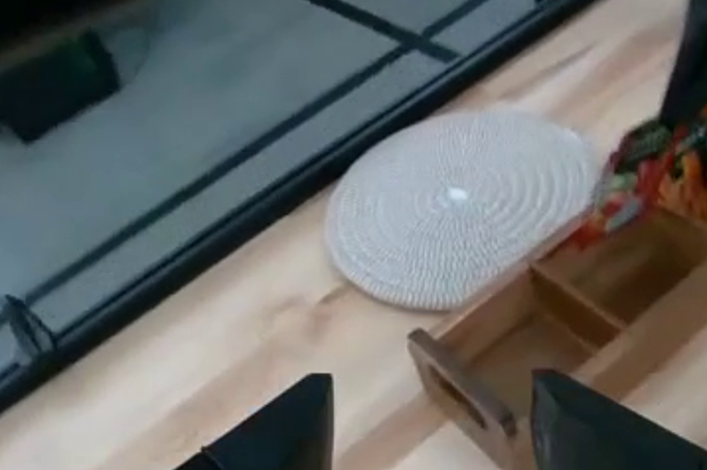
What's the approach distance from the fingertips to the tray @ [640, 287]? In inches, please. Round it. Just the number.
10

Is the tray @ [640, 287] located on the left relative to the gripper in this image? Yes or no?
No

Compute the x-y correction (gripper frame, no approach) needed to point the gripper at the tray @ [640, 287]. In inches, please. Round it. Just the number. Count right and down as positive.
(6, 3)

